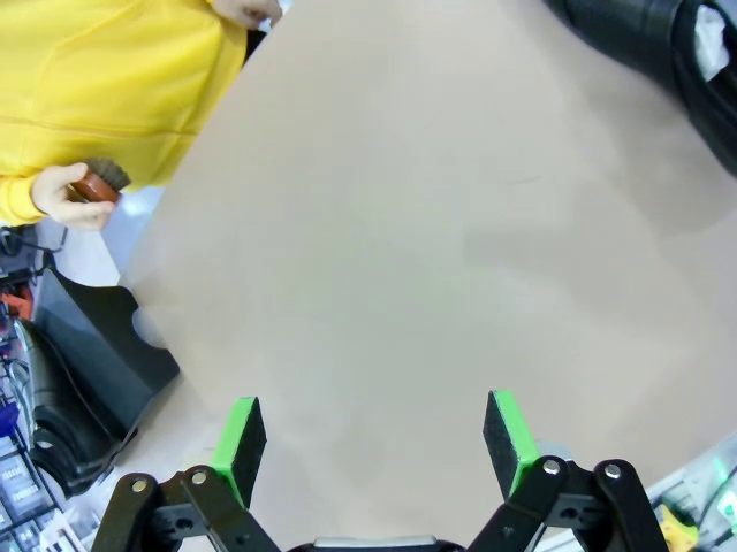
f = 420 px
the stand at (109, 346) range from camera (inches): 19
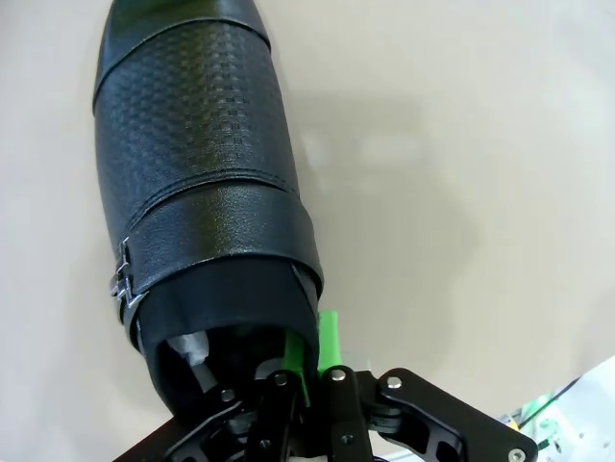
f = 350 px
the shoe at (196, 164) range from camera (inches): 4
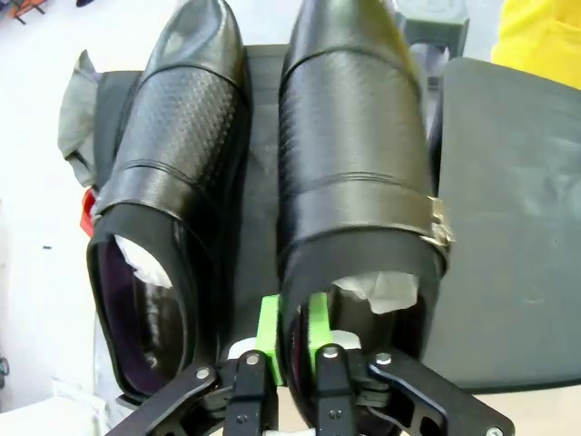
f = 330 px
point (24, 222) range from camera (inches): 58
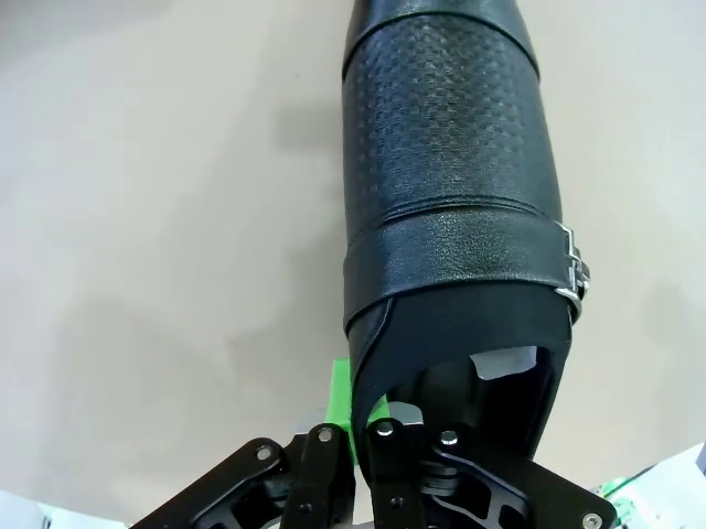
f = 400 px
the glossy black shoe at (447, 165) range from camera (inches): 4
